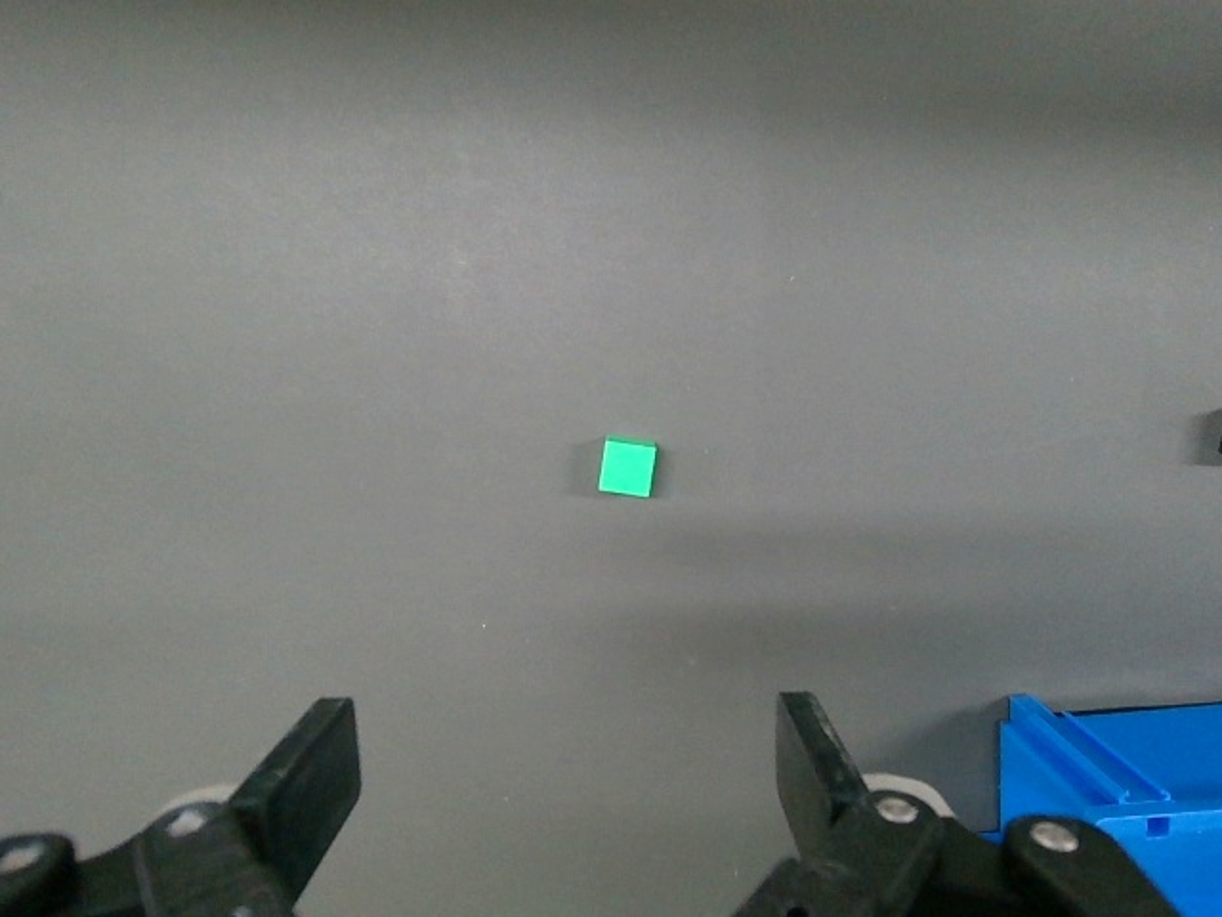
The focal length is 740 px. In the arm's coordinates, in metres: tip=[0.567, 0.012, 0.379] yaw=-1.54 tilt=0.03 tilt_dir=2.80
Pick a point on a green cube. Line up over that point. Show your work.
Green cube: at (631, 459)
Going straight down, the gripper lands at: (609, 492)
Error right in the picture ≈ 0.016 m
Error up in the picture ≈ 0.024 m
Picture right, in the arm's axes = (cos(yaw), sin(yaw)) = (cos(-1.54), sin(-1.54)) = (0.031, -1.000)
Picture up, in the arm's axes = (-sin(yaw), cos(yaw)) = (1.000, 0.031)
Move = error right × picture right + error up × picture up = 0.016 × (0.031, -1.000) + 0.024 × (1.000, 0.031) = (0.024, -0.015) m
Target = tip + move = (0.567, 0.012) + (0.024, -0.015) = (0.591, -0.003) m
Distance to move = √(0.024² + (-0.015)²) = 0.028 m
Lined up before the move (within 0.02 m)? 0.028 ≥ 0.02, so no
